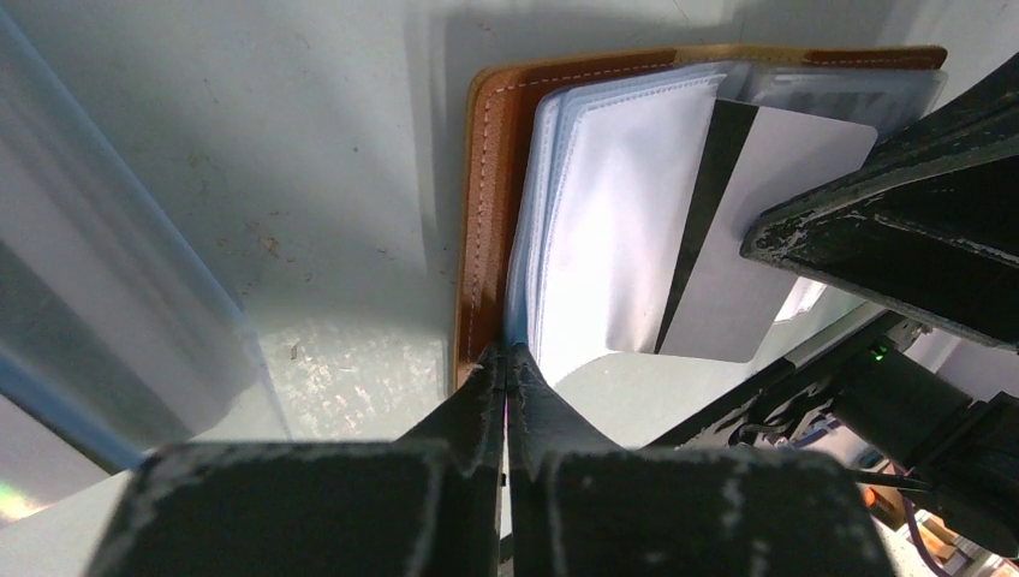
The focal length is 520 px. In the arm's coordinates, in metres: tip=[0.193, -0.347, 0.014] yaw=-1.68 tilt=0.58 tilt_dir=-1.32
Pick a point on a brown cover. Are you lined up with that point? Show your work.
Brown cover: at (507, 93)
Spot straight below the gripper: (493, 338)
Gap right in the picture ≈ 0.003 m
Gap up in the picture ≈ 0.073 m
Picture right, in the arm's axes = (cos(yaw), sin(yaw)) = (cos(-1.68), sin(-1.68)) = (-0.109, -0.994)
Picture up, in the arm's axes = (-sin(yaw), cos(yaw)) = (0.994, -0.109)
Move = gap right × picture right + gap up × picture up = 0.003 × (-0.109, -0.994) + 0.073 × (0.994, -0.109) = (0.072, -0.011) m
Goal = tip + move = (0.193, -0.347) + (0.072, -0.011) = (0.265, -0.358) m
Distance to move = √(0.072² + (-0.011)²) = 0.073 m
Lined up (within 0.02 m)? 0.073 ≥ 0.02, so no
